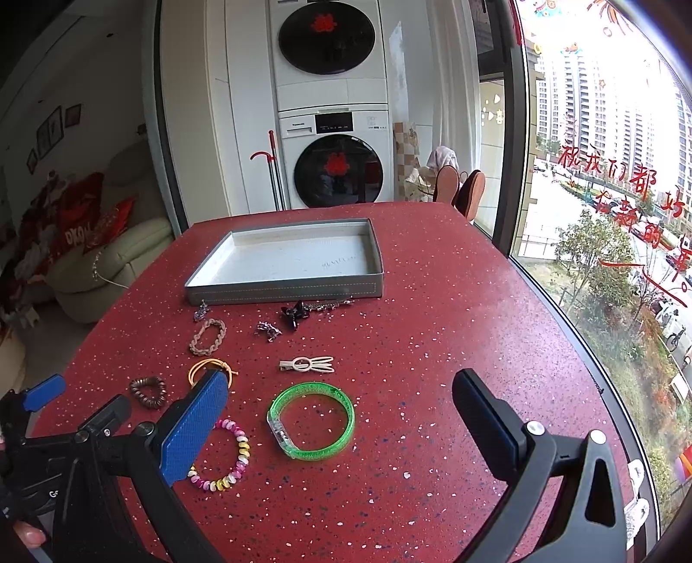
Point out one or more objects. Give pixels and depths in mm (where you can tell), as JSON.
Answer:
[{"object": "braided beige bracelet", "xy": [207, 337]}, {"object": "brown spiral hair tie", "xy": [148, 392]}, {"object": "green bangle", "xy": [312, 419]}, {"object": "small silver charm", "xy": [200, 311], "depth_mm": 350}, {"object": "silver clip", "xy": [268, 330], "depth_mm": 309}, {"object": "shallow grey tray", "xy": [285, 292], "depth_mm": 350}]

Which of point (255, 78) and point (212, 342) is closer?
point (212, 342)

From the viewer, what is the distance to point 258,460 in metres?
0.186

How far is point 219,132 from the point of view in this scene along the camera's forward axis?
3.342 feet

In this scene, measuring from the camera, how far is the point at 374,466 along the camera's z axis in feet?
0.587

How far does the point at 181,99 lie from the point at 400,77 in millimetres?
1147

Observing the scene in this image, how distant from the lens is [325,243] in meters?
0.498

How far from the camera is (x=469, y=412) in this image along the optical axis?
0.084 meters

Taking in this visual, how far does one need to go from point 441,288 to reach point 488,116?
1.329m

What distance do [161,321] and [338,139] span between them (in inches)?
50.70

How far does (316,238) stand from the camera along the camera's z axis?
1.700ft

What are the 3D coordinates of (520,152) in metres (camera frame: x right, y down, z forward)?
(0.788, -0.621, 0.829)

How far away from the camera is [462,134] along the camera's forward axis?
103.0cm

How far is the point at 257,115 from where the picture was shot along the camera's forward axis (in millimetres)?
1170

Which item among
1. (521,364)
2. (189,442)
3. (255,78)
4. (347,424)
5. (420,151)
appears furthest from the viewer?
(420,151)

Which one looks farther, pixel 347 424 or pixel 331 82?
pixel 331 82

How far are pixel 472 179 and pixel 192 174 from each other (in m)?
1.299

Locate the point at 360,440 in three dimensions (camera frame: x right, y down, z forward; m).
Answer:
(0.019, 0.121, 0.199)
